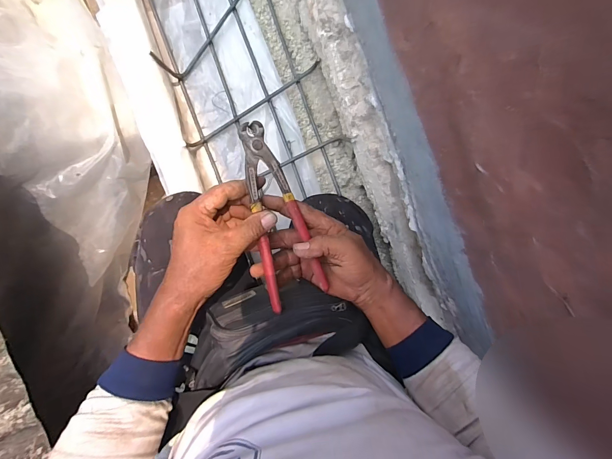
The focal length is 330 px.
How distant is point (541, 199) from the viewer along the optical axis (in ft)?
0.947

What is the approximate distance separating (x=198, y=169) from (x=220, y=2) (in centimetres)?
38.1

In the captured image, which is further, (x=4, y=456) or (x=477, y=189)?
(x=4, y=456)

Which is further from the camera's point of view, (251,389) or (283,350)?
(283,350)

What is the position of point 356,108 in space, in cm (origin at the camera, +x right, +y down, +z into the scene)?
(9.7, -23.1, 63.0)

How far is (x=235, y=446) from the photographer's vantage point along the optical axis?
0.275 m

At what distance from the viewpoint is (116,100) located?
71.5 centimetres

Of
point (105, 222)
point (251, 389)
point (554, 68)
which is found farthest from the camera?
point (105, 222)

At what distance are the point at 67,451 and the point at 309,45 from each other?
79.9 cm

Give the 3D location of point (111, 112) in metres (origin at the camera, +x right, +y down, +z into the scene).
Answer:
(-0.408, -0.245, 0.691)

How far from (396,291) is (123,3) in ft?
2.377

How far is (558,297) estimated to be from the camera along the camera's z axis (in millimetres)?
311

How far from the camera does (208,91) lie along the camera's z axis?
0.751m

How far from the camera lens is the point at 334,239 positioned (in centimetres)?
38.6

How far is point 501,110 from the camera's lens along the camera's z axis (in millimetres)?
298

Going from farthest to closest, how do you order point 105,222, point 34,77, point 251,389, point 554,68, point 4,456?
point 105,222
point 34,77
point 4,456
point 251,389
point 554,68

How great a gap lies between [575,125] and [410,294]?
1.608 ft

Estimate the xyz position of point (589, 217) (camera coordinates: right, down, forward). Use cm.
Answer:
(21.4, -0.9, 24.9)

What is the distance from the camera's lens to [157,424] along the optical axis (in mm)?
348

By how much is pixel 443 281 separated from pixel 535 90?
34.1cm

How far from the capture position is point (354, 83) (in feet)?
2.067

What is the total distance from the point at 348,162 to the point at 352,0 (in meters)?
0.321

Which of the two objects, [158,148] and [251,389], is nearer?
[251,389]
